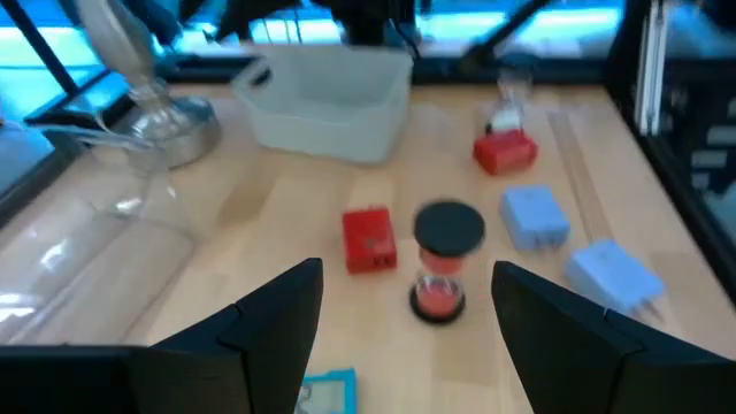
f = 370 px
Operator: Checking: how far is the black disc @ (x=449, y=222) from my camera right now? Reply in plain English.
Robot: 243 millimeters or so.
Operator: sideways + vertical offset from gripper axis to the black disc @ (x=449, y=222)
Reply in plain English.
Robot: You'd move 40 millimeters to the right and 35 millimeters down.
